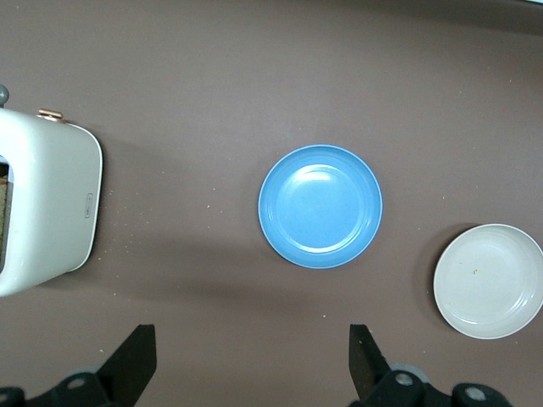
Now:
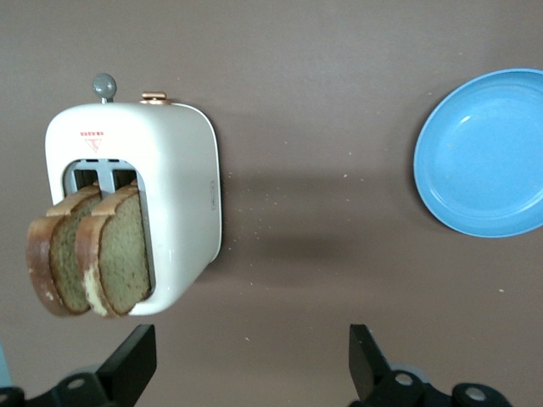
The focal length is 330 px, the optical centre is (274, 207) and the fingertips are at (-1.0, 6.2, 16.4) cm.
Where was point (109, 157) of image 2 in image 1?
out of view
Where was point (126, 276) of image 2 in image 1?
out of view
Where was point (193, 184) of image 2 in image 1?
[67, 190]
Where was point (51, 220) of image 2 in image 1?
out of view
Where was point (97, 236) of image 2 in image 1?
out of view
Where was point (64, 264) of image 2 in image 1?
out of view
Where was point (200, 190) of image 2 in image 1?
[74, 197]
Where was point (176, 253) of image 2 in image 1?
[33, 242]
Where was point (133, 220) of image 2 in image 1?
out of view
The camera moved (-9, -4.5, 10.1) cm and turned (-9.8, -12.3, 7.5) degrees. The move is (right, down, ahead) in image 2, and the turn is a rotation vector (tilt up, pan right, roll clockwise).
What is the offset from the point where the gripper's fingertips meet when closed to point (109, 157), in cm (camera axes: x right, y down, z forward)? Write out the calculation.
Match in image 1: out of view, so can't triangulate
Estimated depth ~ 30.7 cm
Right of the camera ~ -15.5 cm
Down from the camera ~ -4.7 cm
From the fingertips = (right, down, depth) - fingertips = (-15.5, -4.7, 30.7) - (-1.0, 6.2, 16.4) = (-14.5, -10.9, 14.3) cm
Between the fingers? no
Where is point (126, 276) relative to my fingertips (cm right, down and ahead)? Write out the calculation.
Match in image 1: out of view, so can't triangulate
Estimated depth ~ 30.1 cm
Right of the camera = (x - centre x) * depth / focal length = (126 - 274) * 30.1 / 330 = -13.5 cm
Down from the camera = (y - centre y) * depth / focal length = (276 - 207) * 30.1 / 330 = 6.3 cm
From the fingertips = (right, down, depth) - fingertips = (-13.5, 6.3, 30.1) - (-1.0, 6.2, 16.4) = (-12.5, 0.1, 13.7) cm
Between the fingers? no
